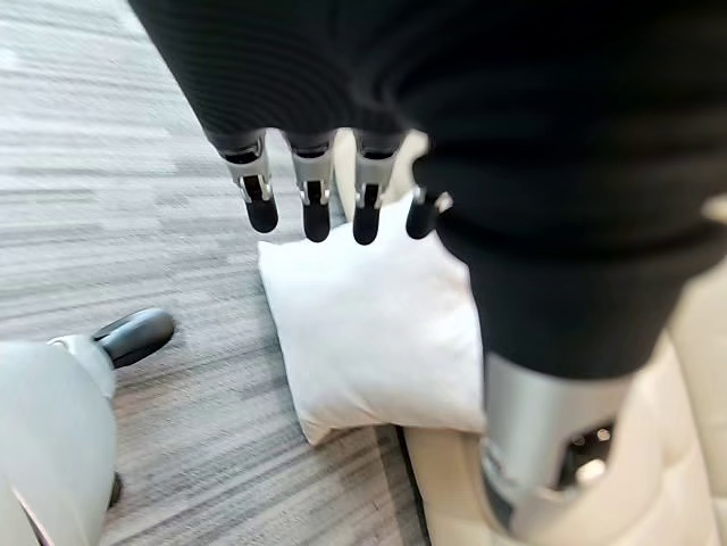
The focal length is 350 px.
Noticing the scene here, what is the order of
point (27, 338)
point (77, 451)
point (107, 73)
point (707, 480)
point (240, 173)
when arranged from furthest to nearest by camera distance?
point (707, 480), point (107, 73), point (27, 338), point (77, 451), point (240, 173)

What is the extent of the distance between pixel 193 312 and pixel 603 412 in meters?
0.651

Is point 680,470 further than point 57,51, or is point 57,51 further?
point 680,470

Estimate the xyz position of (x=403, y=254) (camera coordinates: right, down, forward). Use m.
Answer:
(0.048, -0.057, 0.509)

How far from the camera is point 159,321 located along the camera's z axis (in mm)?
553

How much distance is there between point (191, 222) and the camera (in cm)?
63.8

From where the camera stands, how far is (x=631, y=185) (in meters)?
0.046

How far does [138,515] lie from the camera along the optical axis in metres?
0.527

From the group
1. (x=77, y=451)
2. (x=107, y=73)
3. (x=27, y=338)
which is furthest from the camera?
(x=107, y=73)

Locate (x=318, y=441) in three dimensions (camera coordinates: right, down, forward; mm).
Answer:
(-101, 288, 695)

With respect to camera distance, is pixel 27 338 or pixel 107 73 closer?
pixel 27 338

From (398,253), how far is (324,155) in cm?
38.4

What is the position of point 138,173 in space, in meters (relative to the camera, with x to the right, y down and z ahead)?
(-0.398, -0.207, 0.612)

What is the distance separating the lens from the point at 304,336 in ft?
2.102

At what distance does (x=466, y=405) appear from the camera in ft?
1.628

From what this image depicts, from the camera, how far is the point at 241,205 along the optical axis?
0.689 m

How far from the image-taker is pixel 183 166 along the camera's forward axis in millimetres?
651

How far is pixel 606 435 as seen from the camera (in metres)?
0.063

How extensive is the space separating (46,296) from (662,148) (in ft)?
2.264

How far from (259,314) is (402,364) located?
0.302m

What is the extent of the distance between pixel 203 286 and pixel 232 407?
0.717ft

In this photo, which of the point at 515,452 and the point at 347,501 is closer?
the point at 515,452

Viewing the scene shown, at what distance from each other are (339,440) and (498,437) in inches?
27.84
